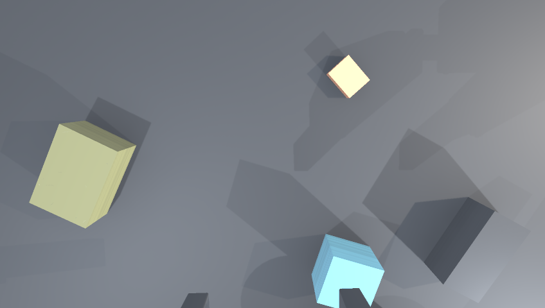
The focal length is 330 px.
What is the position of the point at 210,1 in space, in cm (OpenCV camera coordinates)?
(-4.3, -10.6, 22.8)

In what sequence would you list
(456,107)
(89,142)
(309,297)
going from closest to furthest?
(89,142) < (456,107) < (309,297)

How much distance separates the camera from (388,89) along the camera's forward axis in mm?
236

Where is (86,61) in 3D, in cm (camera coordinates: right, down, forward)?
(-13.4, -6.7, 23.6)

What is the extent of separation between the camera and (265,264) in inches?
10.29

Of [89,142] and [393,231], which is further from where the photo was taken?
[393,231]

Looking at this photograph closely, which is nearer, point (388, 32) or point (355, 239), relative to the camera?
point (388, 32)

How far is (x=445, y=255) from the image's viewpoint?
24.1cm

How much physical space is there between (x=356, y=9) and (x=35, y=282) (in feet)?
1.076

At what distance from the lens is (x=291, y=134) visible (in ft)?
0.797

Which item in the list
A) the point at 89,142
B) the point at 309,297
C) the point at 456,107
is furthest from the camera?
the point at 309,297

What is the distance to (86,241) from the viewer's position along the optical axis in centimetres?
26.0

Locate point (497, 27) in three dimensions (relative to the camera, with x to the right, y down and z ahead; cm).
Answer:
(15.7, -8.8, 22.8)

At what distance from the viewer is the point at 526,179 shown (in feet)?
0.807

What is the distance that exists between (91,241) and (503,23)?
346mm

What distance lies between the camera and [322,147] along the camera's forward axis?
0.801 ft

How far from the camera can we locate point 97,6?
0.229 m

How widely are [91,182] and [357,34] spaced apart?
0.210 metres

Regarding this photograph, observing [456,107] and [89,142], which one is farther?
[456,107]

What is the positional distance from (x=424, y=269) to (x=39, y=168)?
1.017 feet

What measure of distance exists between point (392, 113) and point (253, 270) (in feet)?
0.534

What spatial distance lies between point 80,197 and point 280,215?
14.2cm

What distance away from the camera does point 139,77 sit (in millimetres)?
237
